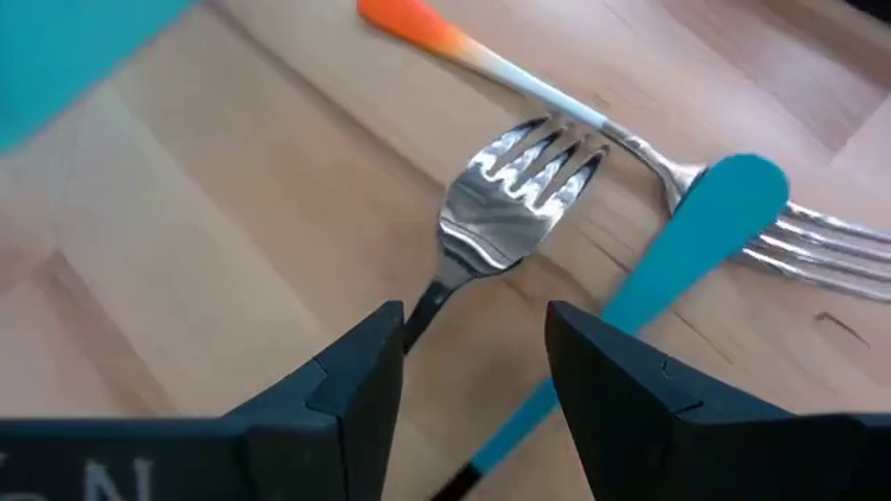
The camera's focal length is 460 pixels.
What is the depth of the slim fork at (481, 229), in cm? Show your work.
True size ≈ 2.4 cm
Endpoints: (446, 199), (520, 262)
Size in pixels = sqrt((520 - 446)^2 + (262 - 199)^2) = 97 px
Distance from the camera = focal length * true size / size in pixels = 460 * 2.4 / 97 = 11.4 cm
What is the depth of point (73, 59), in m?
0.161
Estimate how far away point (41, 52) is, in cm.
16.1
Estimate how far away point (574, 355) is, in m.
0.091
